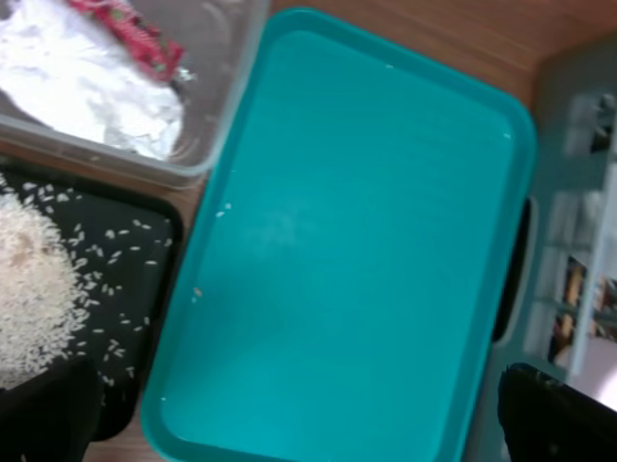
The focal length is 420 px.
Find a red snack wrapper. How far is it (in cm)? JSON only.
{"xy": [156, 51], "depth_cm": 30.7}
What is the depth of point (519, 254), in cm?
41.9
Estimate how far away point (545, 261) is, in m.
0.387
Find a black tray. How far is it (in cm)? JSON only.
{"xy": [104, 209], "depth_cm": 34.4}
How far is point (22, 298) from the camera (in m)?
0.326
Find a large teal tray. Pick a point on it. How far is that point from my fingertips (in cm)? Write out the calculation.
Where the fingertips would meet: at (298, 379), depth ≈ 9.5 cm
Large teal tray: at (324, 344), depth ≈ 38.8 cm
Ahead = object depth − fingertip depth = 38.8 − 9.5 = 29.3 cm
Right of the fingertips ≈ 2.1 cm
Down from the fingertips ≈ 7.1 cm
Total distance = √(ahead² + right² + down²) = √(29.3² + 2.1² + 7.1²) = 30.2 cm
